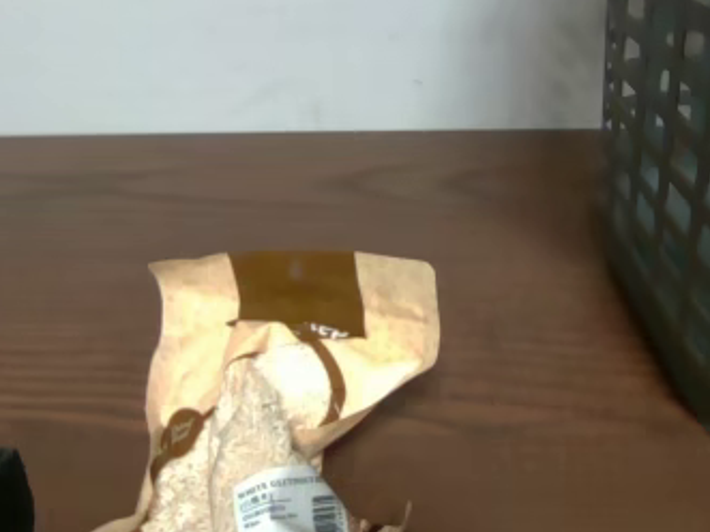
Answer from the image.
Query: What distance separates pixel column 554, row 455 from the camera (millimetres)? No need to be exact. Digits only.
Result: 312
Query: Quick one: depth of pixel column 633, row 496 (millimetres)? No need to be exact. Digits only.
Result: 292
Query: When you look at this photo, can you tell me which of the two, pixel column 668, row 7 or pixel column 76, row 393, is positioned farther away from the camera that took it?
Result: pixel column 76, row 393
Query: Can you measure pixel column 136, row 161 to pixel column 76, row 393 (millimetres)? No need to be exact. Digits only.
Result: 281
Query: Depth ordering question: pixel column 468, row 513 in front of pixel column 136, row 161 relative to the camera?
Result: yes
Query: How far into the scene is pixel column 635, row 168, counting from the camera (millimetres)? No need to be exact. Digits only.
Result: 356
